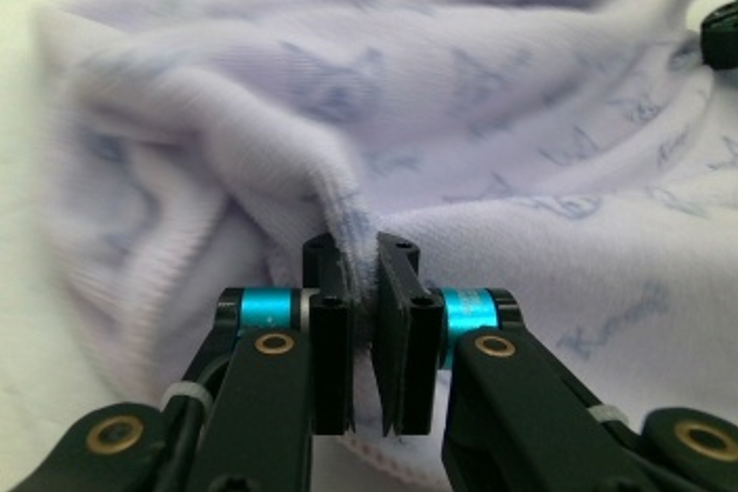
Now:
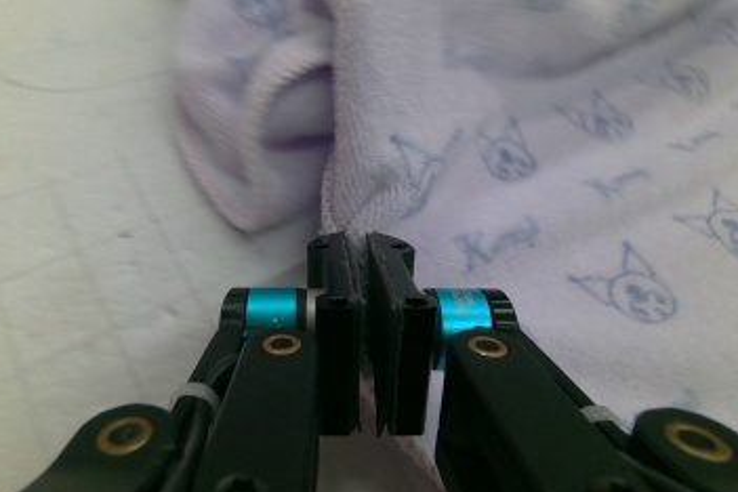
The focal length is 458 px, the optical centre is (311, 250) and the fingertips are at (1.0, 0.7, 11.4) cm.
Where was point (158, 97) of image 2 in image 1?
[22, 234]
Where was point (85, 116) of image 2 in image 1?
out of view
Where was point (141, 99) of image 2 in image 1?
[2, 238]
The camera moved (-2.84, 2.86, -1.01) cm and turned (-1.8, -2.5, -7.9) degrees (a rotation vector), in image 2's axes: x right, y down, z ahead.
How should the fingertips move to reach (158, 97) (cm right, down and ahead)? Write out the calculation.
Same point in image 1: (22, 234)
Lens distortion: small
Corrected for the turn = (22, 234) rotated by (1.8, 2.5, 7.9) degrees = (54, 183)
Shift in x = 54 - 158 = -104 px
Pixels from centre = 54 - 311 = -257 px
Depth = (focal length * move right - pixels from centre * move ahead) / shift = (458 * (-2.84) - (-257) * (-1.01)) / (-104) = (-1300.72 - 259.57) / (-104) = -1560.29 / (-104) = 15.0 cm
Right of the camera = (x - centre x) * depth / focal length = (158 - 311) * 15.0 / 458 = -5.0 cm
Down from the camera = (y - centre y) * depth / focal length = (97 - 250) * 15.0 / 458 = -5.0 cm
Offset = (right, down, depth) - fingertips = (-5.0, -5.0, 15.0) - (1.0, 0.7, 11.4) = (-6.0, -5.7, 3.6) cm
Between the fingers? no
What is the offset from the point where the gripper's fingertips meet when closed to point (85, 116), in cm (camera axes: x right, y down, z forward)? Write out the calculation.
Same point in image 1: out of view, so can't triangulate
Estimated depth: about 13.8 cm
Right of the camera = (x - centre x) * depth / focal length = (85 - 311) * 13.8 / 458 = -6.8 cm
Down from the camera = (y - centre y) * depth / focal length = (116 - 250) * 13.8 / 458 = -4.0 cm
Offset = (right, down, depth) - fingertips = (-6.8, -4.0, 13.8) - (1.0, 0.7, 11.4) = (-7.8, -4.7, 2.4) cm
Between the fingers? no
